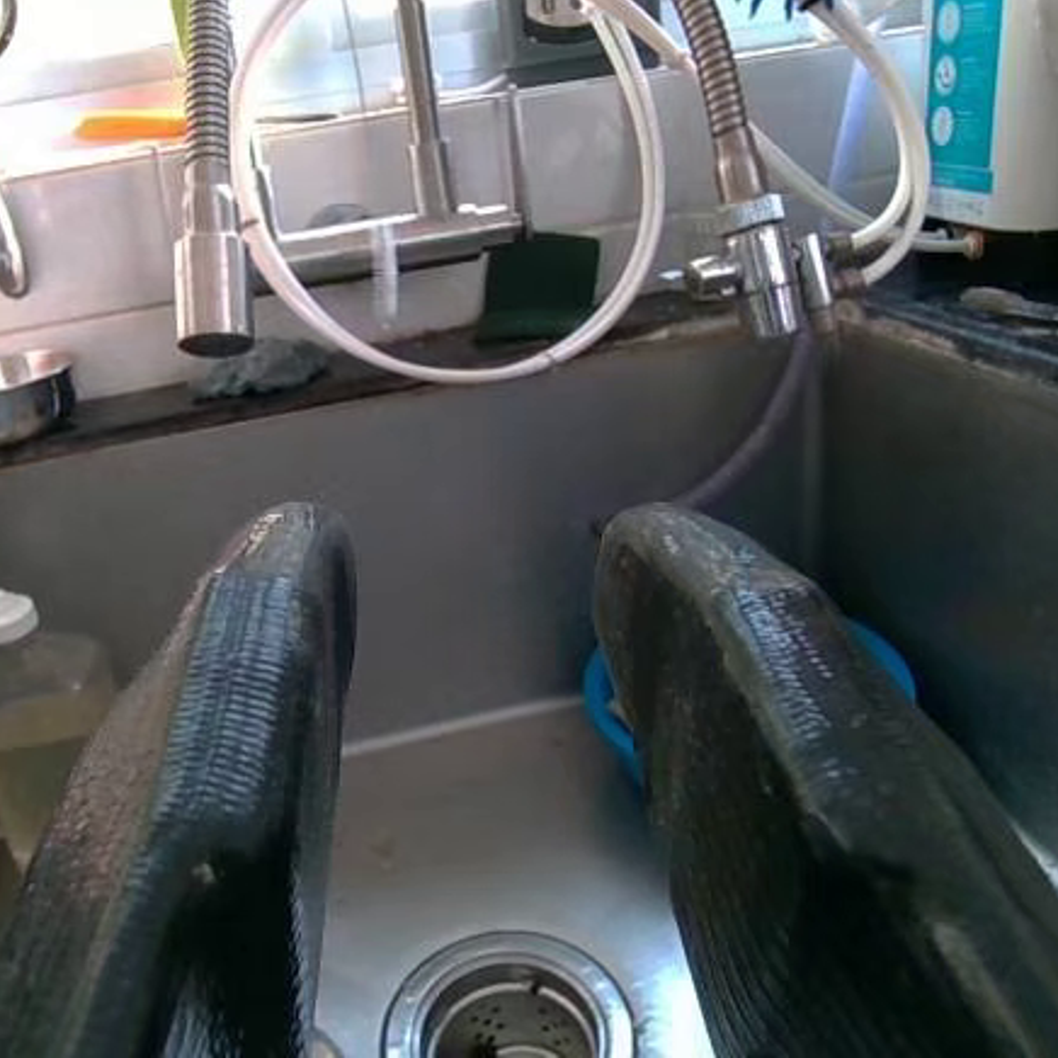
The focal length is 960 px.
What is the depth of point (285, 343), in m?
0.516
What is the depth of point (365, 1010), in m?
0.434
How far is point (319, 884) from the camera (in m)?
0.071
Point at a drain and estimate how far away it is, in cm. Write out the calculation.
Position in the image: (505, 996)
Edges: (396, 994), (619, 994)
Span in the image = 619 - 396 = 223 px
Physical span ~ 10.1 cm
Depth = focal length * physical span / span in the image = 960 * 10.1 / 223 = 43.5 cm
